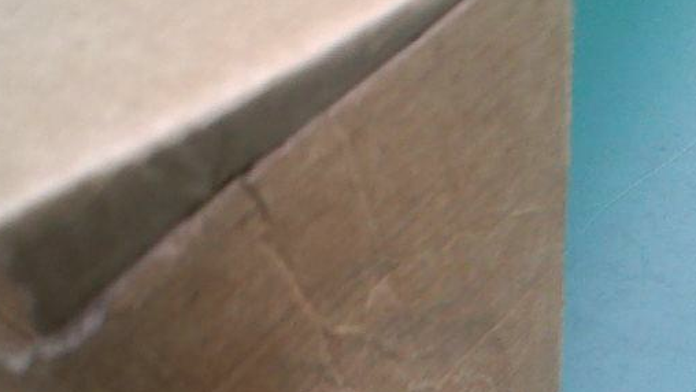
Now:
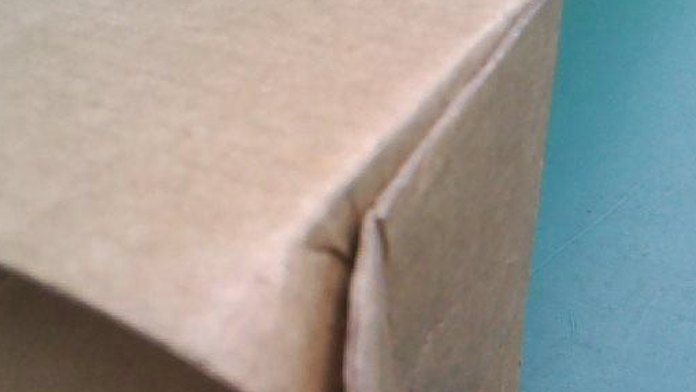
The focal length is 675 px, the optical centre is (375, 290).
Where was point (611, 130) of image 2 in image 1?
[689, 68]
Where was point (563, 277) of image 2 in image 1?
[636, 213]
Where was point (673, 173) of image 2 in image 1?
out of view
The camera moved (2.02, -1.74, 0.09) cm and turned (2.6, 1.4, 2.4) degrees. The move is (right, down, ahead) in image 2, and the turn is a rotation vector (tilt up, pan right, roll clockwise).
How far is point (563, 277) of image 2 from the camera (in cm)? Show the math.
Match in image 1: (636, 213)
Lens distortion: small
Without the rotation = (636, 213) rotated by (-2.6, -1.4, -2.4) degrees = (613, 234)
Parallax in x = 613 - 563 = 50 px
Pixels from centre = 613 - 375 = 238 px
Depth = (focal length * move right - pixels from centre * move ahead) / parallax = (675 * 2.02 - 238 * 0.09) / 50 = (1363.5 - 21.42) / 50 = 1342.08 / 50 = 26.8 cm
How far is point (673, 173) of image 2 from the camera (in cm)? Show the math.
Match in image 1: out of view, so can't triangulate
Depth: about 28.8 cm
